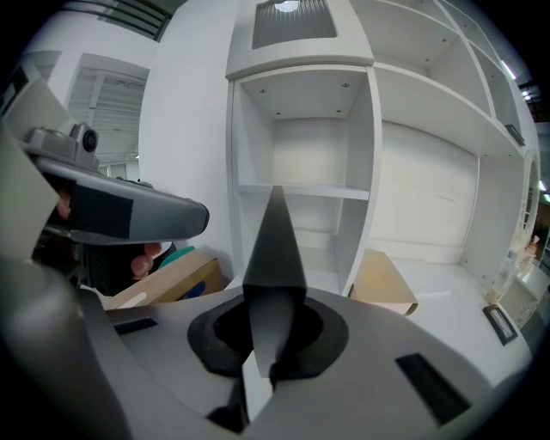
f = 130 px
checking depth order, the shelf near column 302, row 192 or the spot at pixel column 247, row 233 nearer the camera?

The shelf near column 302, row 192.

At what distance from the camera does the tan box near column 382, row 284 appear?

23.1 centimeters.

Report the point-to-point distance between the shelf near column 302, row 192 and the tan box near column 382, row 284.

28.6 centimeters.

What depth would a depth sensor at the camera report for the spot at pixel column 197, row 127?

53.4 centimeters.

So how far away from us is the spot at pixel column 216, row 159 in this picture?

54.9 centimeters.

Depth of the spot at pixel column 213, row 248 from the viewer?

71.5 centimeters.

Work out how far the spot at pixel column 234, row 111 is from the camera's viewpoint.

22.4 centimeters.

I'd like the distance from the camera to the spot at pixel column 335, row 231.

46.1 centimeters.

